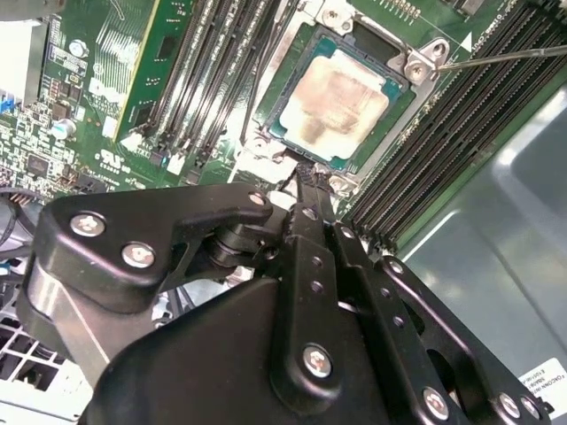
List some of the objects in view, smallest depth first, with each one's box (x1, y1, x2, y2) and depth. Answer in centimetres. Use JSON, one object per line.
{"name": "metal lever rod", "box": [438, 45, 567, 72], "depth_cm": 12.7}
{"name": "green motherboard", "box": [0, 0, 567, 243], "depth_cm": 14.7}
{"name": "silver capacitor", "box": [68, 40, 89, 58], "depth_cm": 16.5}
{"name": "silver capacitor", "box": [50, 119, 77, 140], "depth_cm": 18.3}
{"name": "black cable", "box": [167, 289, 183, 319], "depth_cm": 21.0}
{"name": "black cable", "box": [16, 205, 36, 237], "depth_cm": 22.4}

